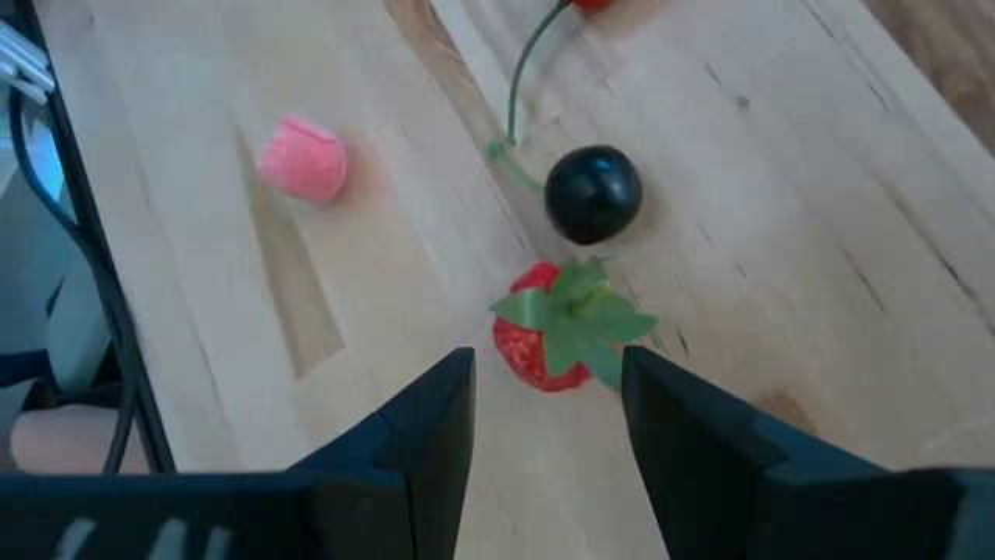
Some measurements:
Lining the jaws up with the dark berry at 591,193 requires a translation of 1.0 cm to the right and 3.3 cm up.
The approach depth from the fingertips to the red strawberry at 548,346 is about 1.0 cm.
